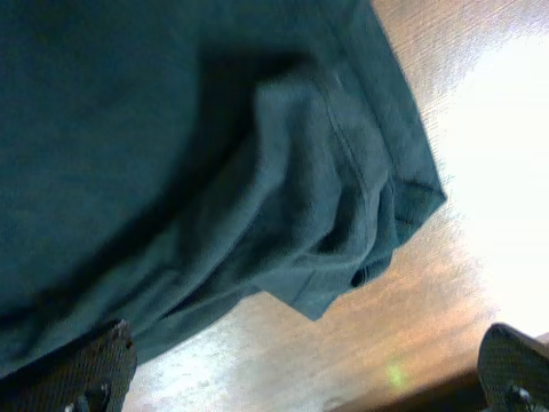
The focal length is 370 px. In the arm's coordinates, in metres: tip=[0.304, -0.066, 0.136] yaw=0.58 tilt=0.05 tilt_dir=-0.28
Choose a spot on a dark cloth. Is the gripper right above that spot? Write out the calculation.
Dark cloth: at (189, 164)
Where the gripper would land: (300, 156)
Error right in the picture ≈ -0.070 m
Error up in the picture ≈ -0.008 m
Picture right, in the arm's axes = (cos(yaw), sin(yaw)) = (cos(0.58), sin(0.58)) = (0.836, 0.548)
Picture up, in the arm's axes = (-sin(yaw), cos(yaw)) = (-0.548, 0.836)
Move = error right · picture right + error up · picture up = -0.070 · (0.836, 0.548) + (-0.008) · (-0.548, 0.836) = (-0.054, -0.045) m
Goal = tip + move = (0.304, -0.066) + (-0.054, -0.045) = (0.250, -0.111) m
Distance to move = √((-0.054)² + (-0.045)²) = 0.070 m
Lined up (within 0.02 m)? 0.070 ≥ 0.02, so no
